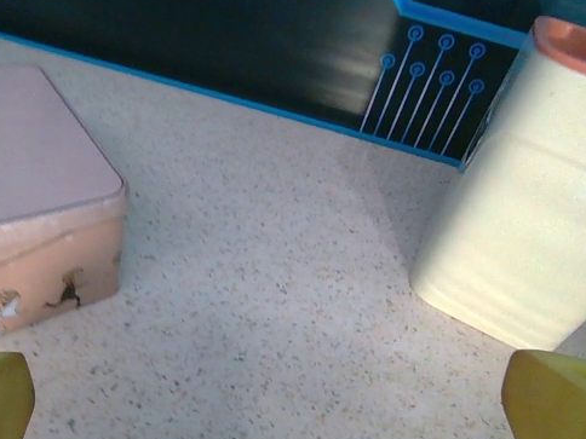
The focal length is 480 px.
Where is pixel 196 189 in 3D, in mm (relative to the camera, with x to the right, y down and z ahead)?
(-86, -27, 419)

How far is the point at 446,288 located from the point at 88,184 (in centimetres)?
26.4

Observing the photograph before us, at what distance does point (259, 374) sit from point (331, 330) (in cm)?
6.6

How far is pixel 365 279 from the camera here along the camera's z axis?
386mm

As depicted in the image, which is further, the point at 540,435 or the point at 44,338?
the point at 44,338

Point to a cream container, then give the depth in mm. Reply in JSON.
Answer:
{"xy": [530, 220], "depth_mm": 313}

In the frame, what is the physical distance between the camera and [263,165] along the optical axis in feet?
1.568

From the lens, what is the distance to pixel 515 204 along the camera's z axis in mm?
312

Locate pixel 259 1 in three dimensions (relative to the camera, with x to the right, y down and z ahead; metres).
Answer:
(-0.039, -0.254, 0.539)

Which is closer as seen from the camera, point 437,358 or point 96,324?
point 96,324

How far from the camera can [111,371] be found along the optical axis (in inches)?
10.54

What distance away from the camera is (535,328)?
0.356 m

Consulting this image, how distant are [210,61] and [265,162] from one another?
19.2 cm

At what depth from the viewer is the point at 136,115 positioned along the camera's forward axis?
487mm

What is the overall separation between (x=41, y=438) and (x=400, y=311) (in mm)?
252

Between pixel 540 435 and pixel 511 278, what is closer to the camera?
pixel 540 435

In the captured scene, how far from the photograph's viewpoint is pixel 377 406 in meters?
0.300

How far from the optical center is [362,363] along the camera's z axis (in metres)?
0.322
